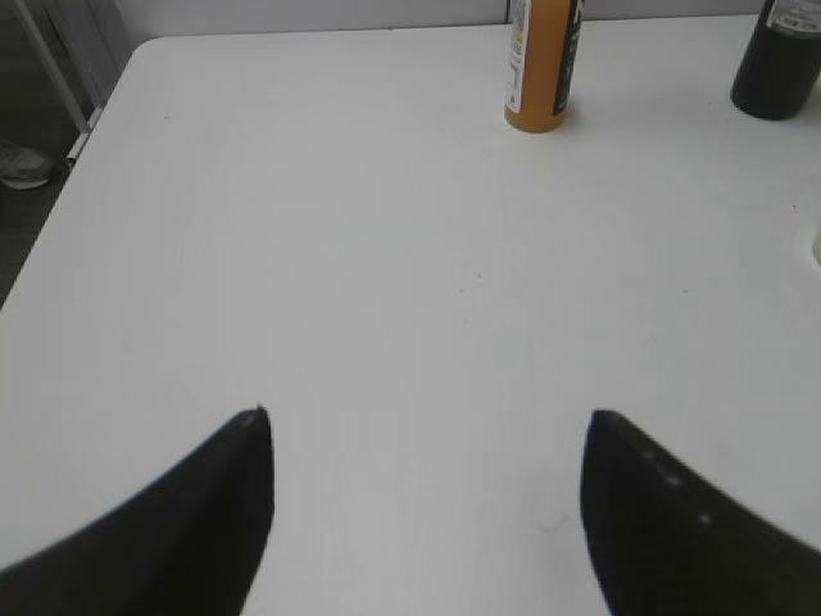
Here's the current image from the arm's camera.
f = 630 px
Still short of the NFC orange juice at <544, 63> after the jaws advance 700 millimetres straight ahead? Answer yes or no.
no
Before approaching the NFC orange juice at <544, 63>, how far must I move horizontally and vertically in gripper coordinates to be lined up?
98 millimetres to the right, then 58 millimetres up
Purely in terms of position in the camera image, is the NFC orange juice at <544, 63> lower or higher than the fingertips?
higher
